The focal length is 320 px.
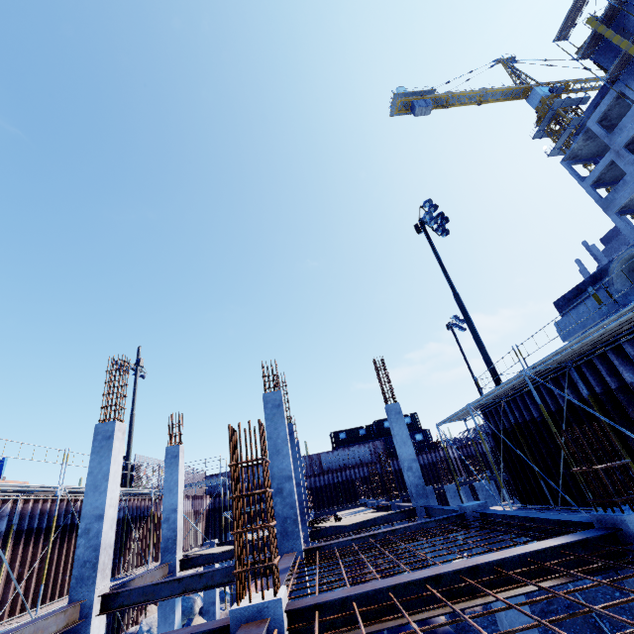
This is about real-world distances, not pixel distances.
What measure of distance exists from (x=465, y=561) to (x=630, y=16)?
4347cm

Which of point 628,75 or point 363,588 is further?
point 628,75

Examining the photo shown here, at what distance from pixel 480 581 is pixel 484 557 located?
381mm

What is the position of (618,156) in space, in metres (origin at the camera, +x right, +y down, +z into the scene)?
(27.67, -14.77, 29.08)

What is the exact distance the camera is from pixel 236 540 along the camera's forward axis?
4.12 metres

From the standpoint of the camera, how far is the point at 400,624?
3.65 metres

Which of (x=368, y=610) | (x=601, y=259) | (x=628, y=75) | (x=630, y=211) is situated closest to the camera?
(x=368, y=610)

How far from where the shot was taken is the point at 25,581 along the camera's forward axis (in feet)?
40.1

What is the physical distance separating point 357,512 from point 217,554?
22.8ft

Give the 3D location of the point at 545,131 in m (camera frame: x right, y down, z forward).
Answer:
(34.64, -28.18, 48.09)

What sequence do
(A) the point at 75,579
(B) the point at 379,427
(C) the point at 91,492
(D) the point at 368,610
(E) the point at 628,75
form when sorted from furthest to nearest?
(B) the point at 379,427 > (E) the point at 628,75 > (C) the point at 91,492 > (A) the point at 75,579 > (D) the point at 368,610

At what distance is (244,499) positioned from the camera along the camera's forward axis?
4.22m

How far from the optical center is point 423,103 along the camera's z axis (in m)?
48.1

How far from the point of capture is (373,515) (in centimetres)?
1268

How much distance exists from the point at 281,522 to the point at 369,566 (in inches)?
137

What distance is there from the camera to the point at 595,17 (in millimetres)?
27062

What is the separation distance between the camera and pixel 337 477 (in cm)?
3534

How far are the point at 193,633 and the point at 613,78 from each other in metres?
44.1

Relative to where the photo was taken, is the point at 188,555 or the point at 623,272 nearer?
the point at 623,272

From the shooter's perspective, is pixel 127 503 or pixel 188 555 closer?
pixel 188 555

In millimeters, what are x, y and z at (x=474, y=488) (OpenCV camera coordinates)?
(18915, 20705, 38188)

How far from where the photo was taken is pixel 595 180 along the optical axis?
1280 inches

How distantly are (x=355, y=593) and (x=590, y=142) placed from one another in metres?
46.1
